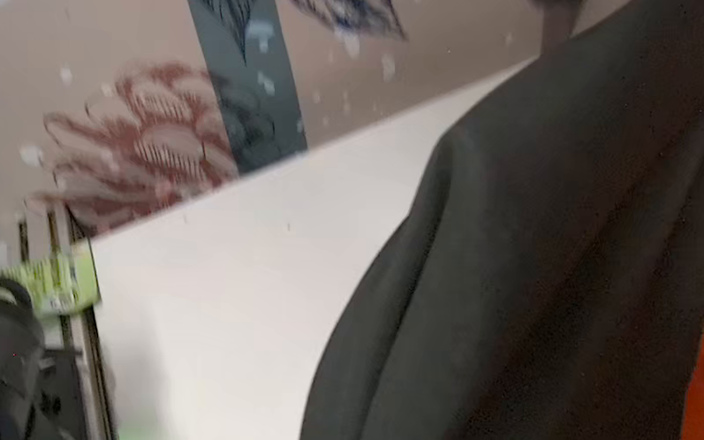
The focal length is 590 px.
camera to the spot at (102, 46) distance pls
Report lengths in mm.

572 mm

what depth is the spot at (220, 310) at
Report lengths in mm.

485 mm

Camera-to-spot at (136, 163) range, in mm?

638 mm

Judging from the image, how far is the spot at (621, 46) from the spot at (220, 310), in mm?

386 mm

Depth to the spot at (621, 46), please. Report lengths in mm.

160 mm

